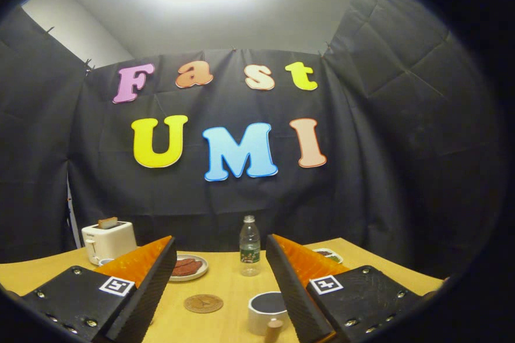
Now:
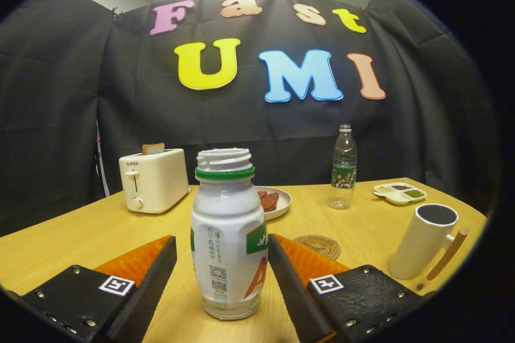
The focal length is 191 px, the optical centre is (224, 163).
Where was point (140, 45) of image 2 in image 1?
[104, 113]
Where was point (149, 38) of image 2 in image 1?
[112, 106]
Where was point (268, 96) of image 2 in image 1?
[207, 176]
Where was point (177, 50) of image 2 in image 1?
[134, 125]
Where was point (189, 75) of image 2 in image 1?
[142, 153]
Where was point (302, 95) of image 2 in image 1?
[238, 174]
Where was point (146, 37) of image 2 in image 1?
[110, 105]
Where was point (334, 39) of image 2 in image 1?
[280, 104]
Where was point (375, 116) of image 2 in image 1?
[313, 182]
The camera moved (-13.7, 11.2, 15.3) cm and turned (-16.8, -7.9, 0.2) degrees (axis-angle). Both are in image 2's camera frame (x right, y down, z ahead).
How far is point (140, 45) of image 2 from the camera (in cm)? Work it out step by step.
In image 1: (104, 113)
Lens distortion: too large to triangulate
Estimated depth ≈ 76.7 cm
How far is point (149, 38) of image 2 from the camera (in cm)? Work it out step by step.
In image 1: (112, 106)
Lens distortion: too large to triangulate
Estimated depth ≈ 76.1 cm
